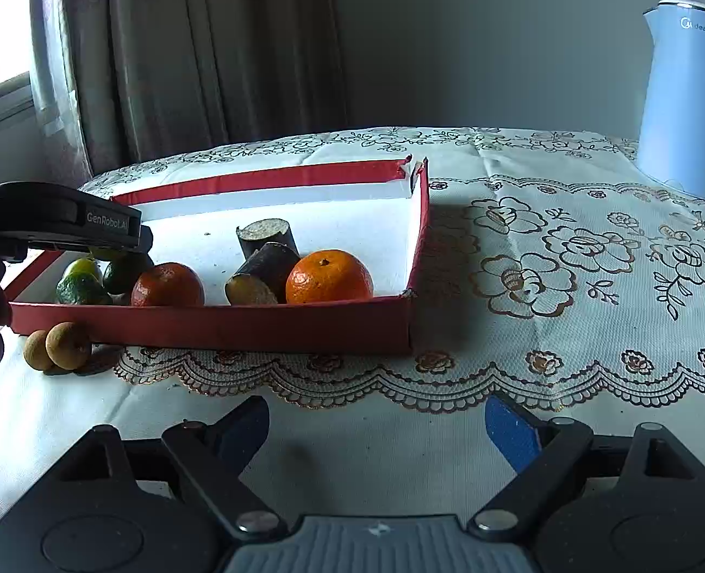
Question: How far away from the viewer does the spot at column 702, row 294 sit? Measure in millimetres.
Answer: 192 millimetres

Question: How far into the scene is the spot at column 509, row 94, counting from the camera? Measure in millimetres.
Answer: 948 millimetres

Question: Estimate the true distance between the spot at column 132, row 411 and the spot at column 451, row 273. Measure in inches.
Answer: 7.6 inches

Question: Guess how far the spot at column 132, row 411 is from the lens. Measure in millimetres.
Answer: 174 millimetres

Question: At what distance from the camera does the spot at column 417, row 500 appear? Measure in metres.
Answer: 0.126 metres

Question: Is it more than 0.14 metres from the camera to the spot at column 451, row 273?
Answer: yes

